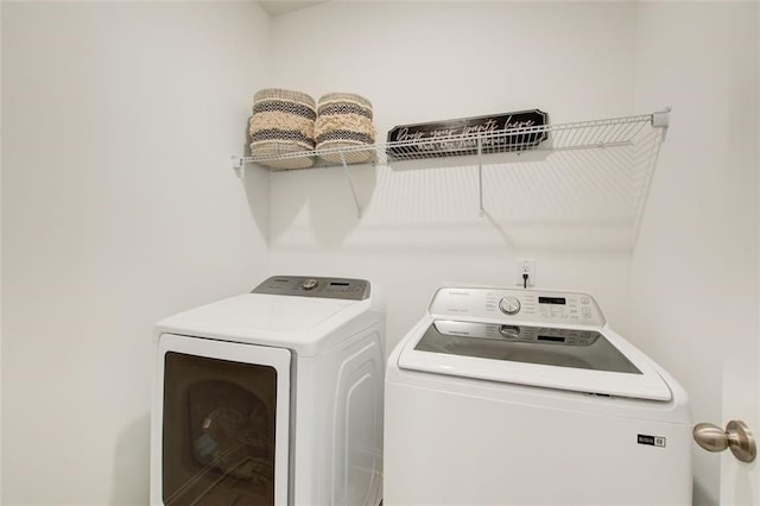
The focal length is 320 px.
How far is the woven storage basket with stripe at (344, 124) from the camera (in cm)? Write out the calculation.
Edges: (344, 92), (344, 164)
Actual span: about 34.9 cm
Apparent span = 164 - 92 = 72 px
Distance = focal length * actual span / apparent span = 320 * 34.9 / 72 = 155.1 cm
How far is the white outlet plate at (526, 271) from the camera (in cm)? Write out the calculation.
Edges: (526, 258), (525, 288)
Actual span: about 14.5 cm
Apparent span = sqrt((526 - 525)^2 + (288 - 258)^2) = 30 px
Distance = focal length * actual span / apparent span = 320 * 14.5 / 30 = 154.7 cm
